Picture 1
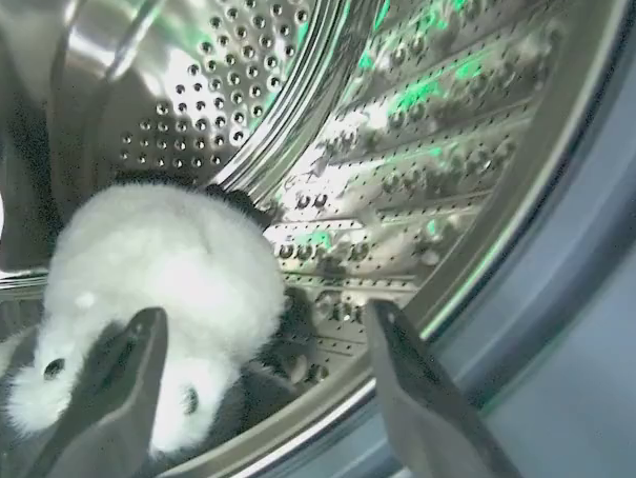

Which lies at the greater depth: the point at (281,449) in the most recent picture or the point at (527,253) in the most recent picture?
point at (281,449) in the most recent picture
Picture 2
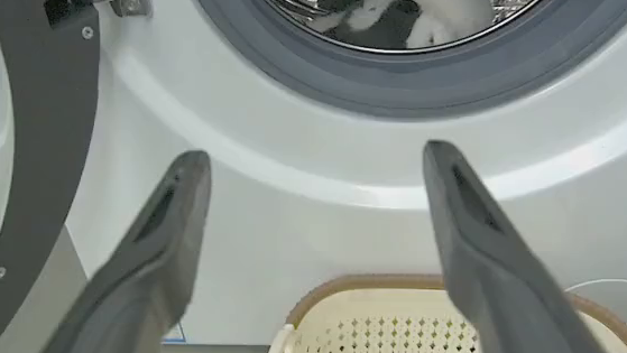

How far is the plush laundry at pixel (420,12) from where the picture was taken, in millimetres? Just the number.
544
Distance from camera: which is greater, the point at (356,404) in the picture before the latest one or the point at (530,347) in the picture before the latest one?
point at (356,404) in the picture before the latest one
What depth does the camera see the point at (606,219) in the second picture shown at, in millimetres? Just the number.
461
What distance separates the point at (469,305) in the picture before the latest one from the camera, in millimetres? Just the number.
183
